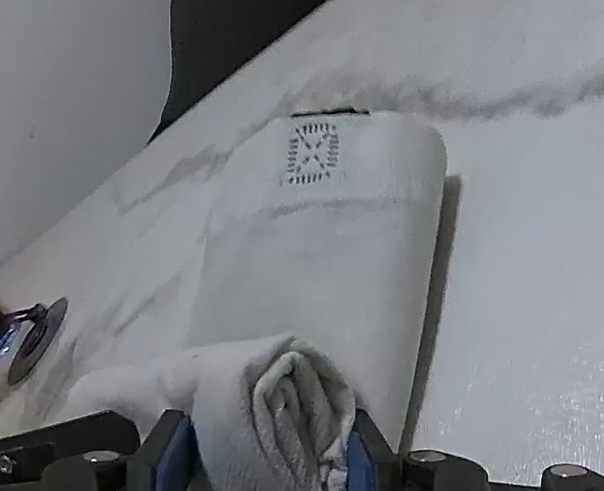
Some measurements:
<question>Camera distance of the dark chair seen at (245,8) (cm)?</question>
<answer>Its depth is about 114.5 centimeters.</answer>
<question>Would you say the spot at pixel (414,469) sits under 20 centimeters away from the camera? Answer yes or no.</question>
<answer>Yes</answer>
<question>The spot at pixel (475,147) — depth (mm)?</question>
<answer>223 millimeters.</answer>
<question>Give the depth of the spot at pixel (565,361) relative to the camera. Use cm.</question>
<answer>The camera is 14.0 centimeters from the spot at pixel (565,361).</answer>
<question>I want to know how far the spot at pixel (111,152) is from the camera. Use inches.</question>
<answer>47.2 inches.</answer>
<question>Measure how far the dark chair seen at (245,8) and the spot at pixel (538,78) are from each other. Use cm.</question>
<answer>Somewhere around 101.6 centimeters.</answer>
